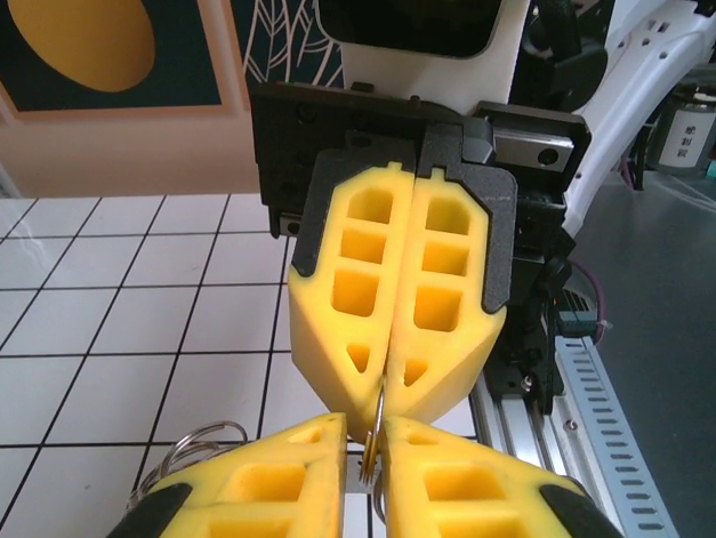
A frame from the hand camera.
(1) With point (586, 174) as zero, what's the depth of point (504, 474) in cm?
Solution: -30.4 centimeters
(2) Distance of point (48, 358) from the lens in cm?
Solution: 47.9 centimeters
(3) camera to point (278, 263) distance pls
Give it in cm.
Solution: 57.8 centimeters
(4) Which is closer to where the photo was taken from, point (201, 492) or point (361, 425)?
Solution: point (201, 492)
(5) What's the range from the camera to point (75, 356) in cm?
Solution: 48.0 centimeters
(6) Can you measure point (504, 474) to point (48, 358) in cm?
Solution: 54.8 centimeters
